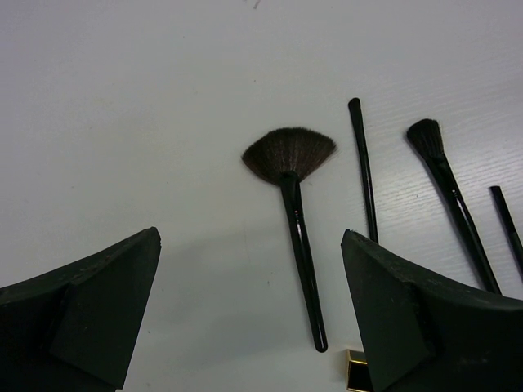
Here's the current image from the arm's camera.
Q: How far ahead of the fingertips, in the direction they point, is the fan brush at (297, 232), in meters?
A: 0.07 meters
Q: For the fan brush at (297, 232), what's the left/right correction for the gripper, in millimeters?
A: 35 millimeters right
